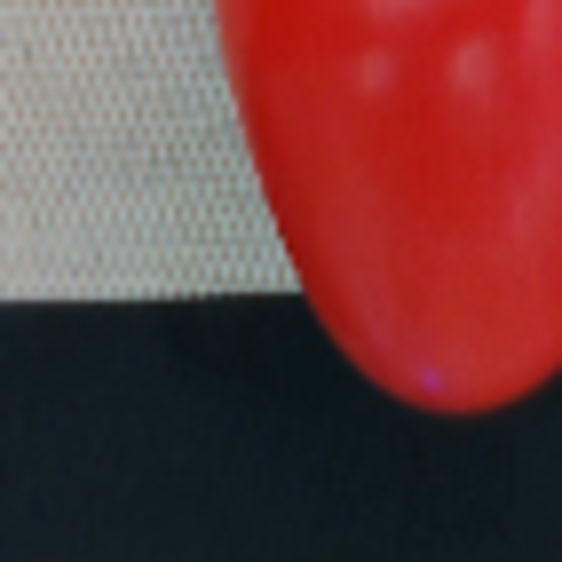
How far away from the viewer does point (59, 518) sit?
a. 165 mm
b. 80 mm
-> a
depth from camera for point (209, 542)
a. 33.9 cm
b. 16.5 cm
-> b
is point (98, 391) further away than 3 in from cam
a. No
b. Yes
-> b
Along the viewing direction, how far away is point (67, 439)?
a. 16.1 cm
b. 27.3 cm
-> a
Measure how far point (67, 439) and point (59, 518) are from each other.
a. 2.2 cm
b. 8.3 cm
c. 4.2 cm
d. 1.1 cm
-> d
